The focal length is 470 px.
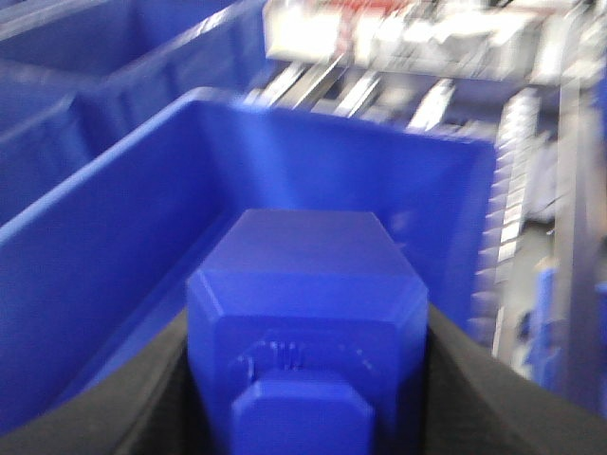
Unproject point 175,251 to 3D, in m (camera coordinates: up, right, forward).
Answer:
(-0.047, -0.153, 0.564)

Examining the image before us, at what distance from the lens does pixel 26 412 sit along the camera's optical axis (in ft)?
1.357

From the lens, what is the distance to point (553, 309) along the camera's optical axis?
1.546 feet

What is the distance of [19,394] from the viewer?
1.323 feet

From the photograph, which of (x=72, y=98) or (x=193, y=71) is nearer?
(x=72, y=98)

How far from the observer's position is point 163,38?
3.465 ft

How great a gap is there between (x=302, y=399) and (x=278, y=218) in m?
0.073

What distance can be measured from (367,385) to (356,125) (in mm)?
417

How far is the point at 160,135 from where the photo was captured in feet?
1.647

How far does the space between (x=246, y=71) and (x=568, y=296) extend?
2.212 ft

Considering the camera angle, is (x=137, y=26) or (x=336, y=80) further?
(x=137, y=26)

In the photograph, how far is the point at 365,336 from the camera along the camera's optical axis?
0.289 feet

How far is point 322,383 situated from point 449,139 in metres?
0.407

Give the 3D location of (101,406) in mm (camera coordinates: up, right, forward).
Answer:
(-31, -32, 75)

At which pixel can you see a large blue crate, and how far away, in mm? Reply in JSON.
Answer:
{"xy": [105, 228], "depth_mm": 453}

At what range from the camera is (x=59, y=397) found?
0.440m

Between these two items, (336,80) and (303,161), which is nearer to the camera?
(303,161)

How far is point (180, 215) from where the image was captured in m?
0.558
